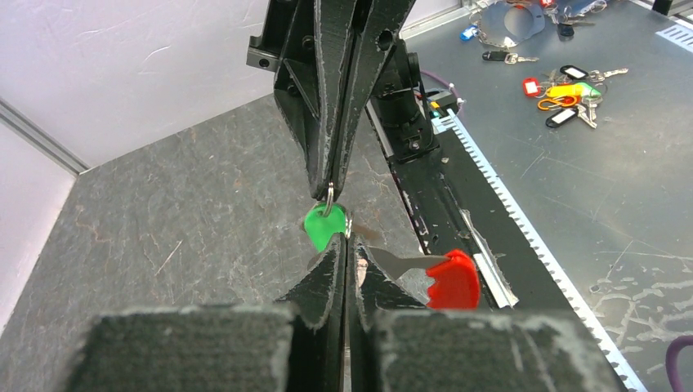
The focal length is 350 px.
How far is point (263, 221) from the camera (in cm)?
56.4
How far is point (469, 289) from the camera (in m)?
0.18
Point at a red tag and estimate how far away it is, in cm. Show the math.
Pixel: (455, 289)
Edges: (435, 279), (478, 279)
Span in pixels = 478 - 435 = 43 px
Actual span: about 2.1 cm
Depth = focal length * actual span / span in pixels = 350 * 2.1 / 43 = 17.1 cm
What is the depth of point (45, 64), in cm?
71.0
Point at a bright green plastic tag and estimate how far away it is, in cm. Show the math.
Pixel: (321, 224)
Edges: (309, 237), (342, 208)
Span in pixels = sqrt((342 - 309)^2 + (237 - 208)^2) = 44 px
Actual span: about 2.4 cm
Depth = focal length * actual span / span in pixels = 350 * 2.4 / 44 = 19.1 cm
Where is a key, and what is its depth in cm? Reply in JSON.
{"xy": [513, 59], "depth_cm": 61.4}
